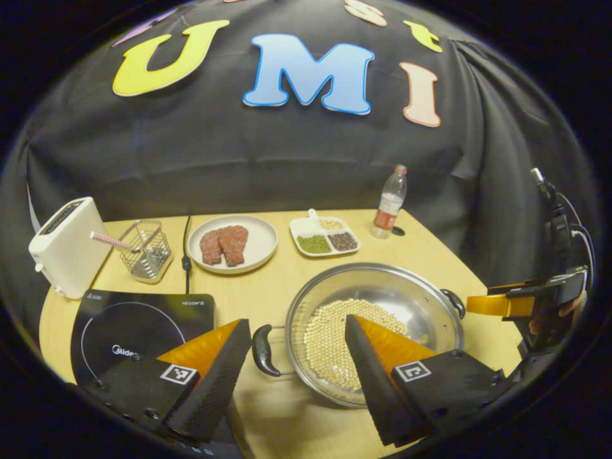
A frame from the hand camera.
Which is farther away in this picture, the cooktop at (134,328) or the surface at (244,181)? surface at (244,181)
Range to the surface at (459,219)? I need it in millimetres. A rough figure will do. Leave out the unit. 767
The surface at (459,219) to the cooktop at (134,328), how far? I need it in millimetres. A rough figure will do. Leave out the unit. 1163
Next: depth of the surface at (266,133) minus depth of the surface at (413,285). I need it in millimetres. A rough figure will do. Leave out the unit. 184
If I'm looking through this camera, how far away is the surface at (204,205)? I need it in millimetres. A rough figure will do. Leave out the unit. 568
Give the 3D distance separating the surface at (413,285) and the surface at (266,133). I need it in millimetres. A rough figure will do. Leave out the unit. 534
